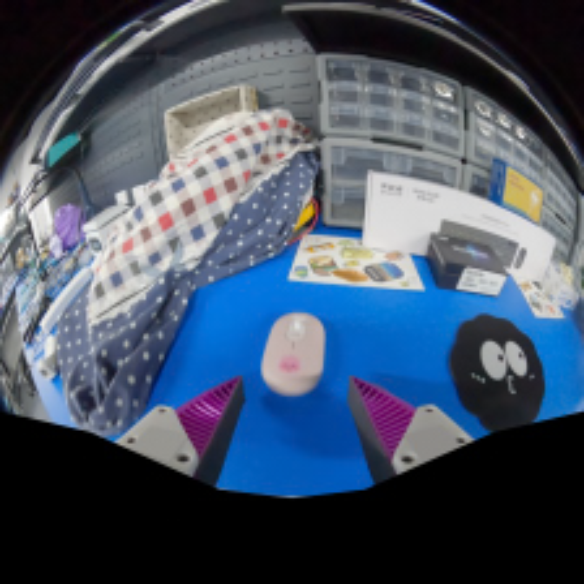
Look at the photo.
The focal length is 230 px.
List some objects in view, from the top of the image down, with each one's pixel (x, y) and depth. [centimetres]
beige plastic basket: [186, 121], 47.1 cm
clear plastic drawer organizer: [345, 162], 37.1 cm
checkered polka dot cloth: [178, 217], 27.1 cm
sticker sheet: [319, 259], 38.6 cm
black small box: [460, 264], 27.7 cm
pink computer mouse: [293, 361], 20.4 cm
checkered polka dot cloth: [110, 366], 19.3 cm

